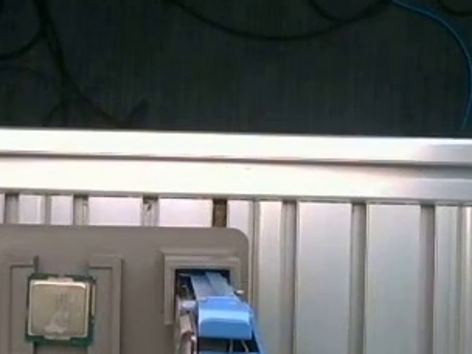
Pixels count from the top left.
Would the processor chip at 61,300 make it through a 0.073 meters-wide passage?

Yes

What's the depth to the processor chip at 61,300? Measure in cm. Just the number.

33.0

